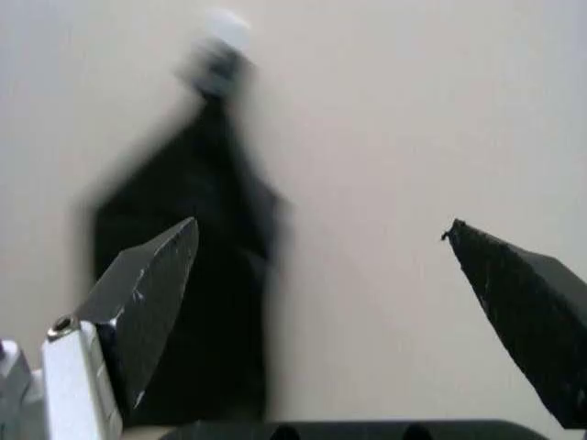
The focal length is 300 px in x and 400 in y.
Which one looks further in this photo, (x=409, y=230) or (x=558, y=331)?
(x=409, y=230)

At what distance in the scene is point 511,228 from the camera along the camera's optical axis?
34.6 centimetres

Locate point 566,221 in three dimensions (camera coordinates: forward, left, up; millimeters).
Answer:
(337, -312, 2)

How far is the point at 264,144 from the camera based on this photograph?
381 millimetres

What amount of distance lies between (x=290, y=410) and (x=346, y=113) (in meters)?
0.30

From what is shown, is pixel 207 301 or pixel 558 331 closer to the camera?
pixel 558 331

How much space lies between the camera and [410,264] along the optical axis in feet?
1.20

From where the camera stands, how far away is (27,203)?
43.9cm

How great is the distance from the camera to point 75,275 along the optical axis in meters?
0.44

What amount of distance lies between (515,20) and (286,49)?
25.6 centimetres

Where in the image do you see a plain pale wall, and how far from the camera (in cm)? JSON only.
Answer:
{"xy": [394, 119], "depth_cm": 35.6}

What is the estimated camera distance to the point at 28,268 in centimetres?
44.8

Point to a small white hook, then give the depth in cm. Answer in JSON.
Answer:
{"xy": [225, 27], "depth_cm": 37.7}

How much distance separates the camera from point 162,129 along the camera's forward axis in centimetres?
40.0

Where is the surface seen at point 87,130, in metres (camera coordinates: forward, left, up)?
(0.415, 0.282, 0.097)

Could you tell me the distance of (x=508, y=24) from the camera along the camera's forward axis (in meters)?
0.33

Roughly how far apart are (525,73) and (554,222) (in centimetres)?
13.0
